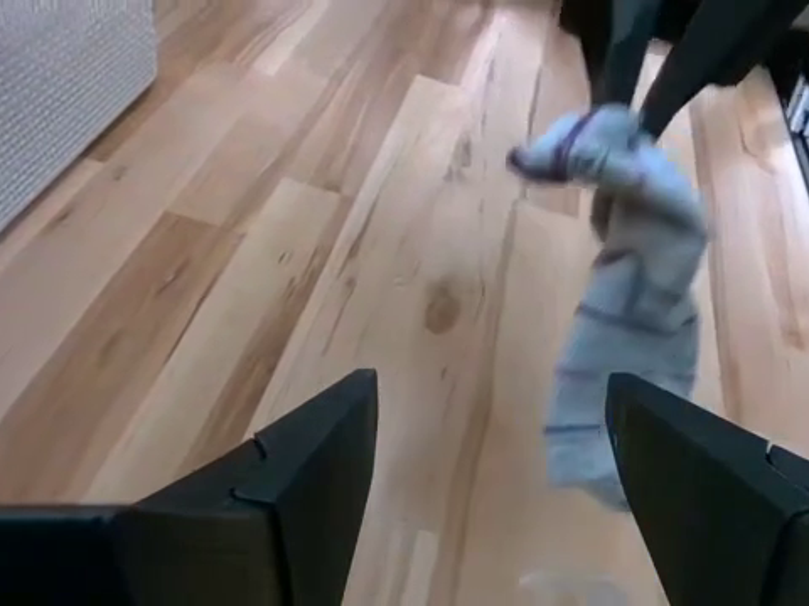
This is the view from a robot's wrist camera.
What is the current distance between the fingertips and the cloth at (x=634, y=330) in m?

Approximately 0.073 meters

